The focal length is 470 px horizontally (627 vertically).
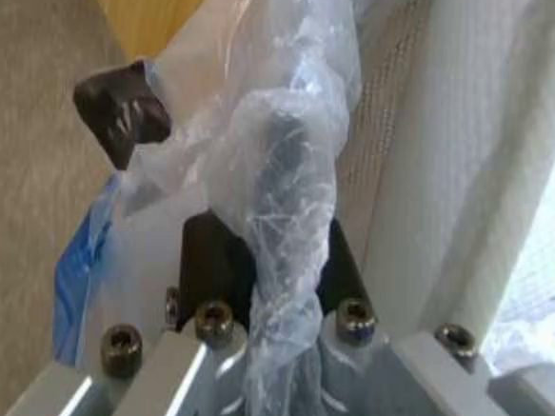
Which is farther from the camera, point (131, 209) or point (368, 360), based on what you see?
point (131, 209)

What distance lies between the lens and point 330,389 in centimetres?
10.3

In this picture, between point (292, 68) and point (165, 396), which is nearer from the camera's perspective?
point (165, 396)

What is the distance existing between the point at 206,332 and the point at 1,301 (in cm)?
37.5

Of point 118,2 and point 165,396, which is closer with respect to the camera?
point 165,396

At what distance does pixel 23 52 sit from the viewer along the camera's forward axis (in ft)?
1.656

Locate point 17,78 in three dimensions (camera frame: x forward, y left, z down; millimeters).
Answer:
(489, 292, -110)

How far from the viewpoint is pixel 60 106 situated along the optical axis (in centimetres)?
49.3

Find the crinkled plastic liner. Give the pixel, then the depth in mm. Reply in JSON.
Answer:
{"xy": [269, 150], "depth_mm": 121}

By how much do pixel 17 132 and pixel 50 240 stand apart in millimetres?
109

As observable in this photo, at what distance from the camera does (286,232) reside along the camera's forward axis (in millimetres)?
115

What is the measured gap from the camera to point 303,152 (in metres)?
0.119

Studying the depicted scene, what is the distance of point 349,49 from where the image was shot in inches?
5.54

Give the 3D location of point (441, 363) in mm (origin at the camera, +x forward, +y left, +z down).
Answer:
(89, -29, 21)

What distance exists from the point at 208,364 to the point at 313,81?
66 mm

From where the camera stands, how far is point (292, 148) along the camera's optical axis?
12.0 centimetres

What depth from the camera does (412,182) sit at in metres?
0.139

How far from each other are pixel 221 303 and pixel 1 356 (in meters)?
0.360
